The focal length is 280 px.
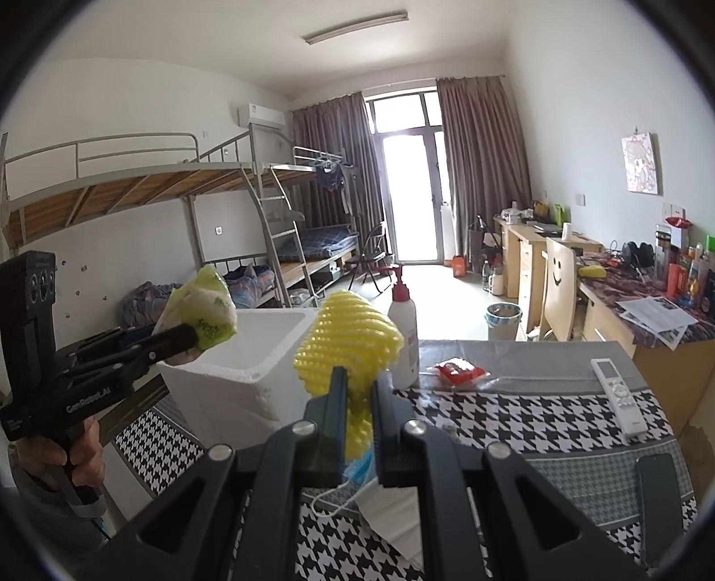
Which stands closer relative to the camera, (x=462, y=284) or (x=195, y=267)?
(x=195, y=267)

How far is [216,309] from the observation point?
0.174 metres

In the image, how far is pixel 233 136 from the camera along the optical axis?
2.736m

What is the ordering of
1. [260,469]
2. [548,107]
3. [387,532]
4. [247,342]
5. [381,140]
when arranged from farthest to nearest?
1. [381,140]
2. [548,107]
3. [247,342]
4. [387,532]
5. [260,469]

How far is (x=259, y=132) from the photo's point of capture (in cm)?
313.8

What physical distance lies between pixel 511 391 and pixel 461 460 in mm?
386

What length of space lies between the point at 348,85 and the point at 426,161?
1.720 m

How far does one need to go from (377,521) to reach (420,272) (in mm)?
3686

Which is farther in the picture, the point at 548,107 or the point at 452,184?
the point at 452,184

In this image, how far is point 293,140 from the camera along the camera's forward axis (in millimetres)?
3779

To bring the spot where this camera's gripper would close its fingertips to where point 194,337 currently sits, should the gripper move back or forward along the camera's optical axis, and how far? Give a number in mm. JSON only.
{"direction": "forward", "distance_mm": 43}

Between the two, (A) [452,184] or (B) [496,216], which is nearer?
(B) [496,216]

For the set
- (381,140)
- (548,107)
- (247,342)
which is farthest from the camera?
(381,140)

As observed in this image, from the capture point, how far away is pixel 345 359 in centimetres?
13.2

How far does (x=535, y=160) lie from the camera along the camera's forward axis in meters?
2.450

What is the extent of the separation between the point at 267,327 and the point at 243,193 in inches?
129.83

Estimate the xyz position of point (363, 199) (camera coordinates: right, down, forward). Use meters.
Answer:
(0.071, -1.517, 3.771)

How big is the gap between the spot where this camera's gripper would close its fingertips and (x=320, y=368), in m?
0.026

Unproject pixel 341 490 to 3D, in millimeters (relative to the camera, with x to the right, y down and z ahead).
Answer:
(-19, 219, 270)

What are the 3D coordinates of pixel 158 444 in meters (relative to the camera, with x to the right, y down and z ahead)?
(-0.345, 0.242, 0.334)

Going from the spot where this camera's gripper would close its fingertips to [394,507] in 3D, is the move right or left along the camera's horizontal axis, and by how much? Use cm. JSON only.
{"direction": "right", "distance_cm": 3.5}

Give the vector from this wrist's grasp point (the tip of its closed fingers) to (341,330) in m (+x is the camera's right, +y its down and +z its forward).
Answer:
(-0.010, -0.022, 0.020)

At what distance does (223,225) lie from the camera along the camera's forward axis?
279.2cm

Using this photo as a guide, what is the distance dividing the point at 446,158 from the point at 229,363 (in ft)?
12.311

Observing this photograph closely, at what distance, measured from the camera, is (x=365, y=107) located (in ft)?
10.751

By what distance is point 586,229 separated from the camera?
1490 mm

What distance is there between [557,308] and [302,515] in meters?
1.223
